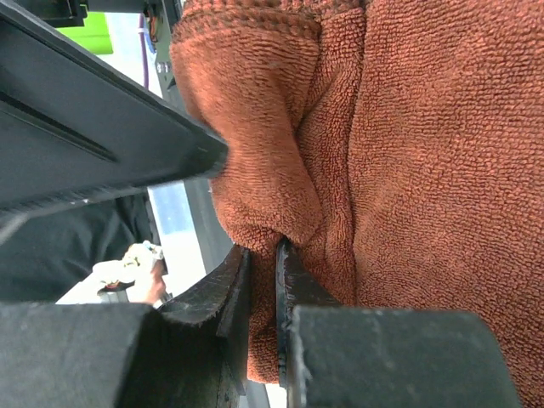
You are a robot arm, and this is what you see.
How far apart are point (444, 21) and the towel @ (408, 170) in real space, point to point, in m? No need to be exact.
Approx. 0.04 m.
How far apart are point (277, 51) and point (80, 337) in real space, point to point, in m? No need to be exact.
Approx. 0.10 m.
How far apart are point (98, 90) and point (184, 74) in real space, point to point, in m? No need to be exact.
Approx. 0.03 m.
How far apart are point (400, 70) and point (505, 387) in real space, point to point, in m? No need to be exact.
Approx. 0.09 m.
